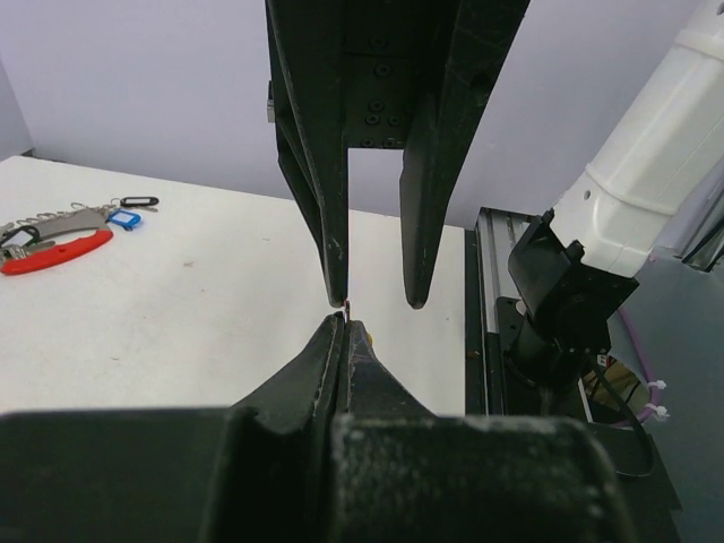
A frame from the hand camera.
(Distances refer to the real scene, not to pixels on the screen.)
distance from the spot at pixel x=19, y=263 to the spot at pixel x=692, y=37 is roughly sixty-one centimetres
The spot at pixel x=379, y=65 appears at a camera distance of fifteen centimetres.
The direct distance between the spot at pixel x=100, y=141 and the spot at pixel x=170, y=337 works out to forty-five centimetres.
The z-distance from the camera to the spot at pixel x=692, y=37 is twenty-five centimetres.
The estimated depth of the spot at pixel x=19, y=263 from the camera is forty-seven centimetres.
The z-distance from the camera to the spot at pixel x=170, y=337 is forty-two centimetres.
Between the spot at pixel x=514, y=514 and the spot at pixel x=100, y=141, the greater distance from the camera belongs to the spot at pixel x=100, y=141.
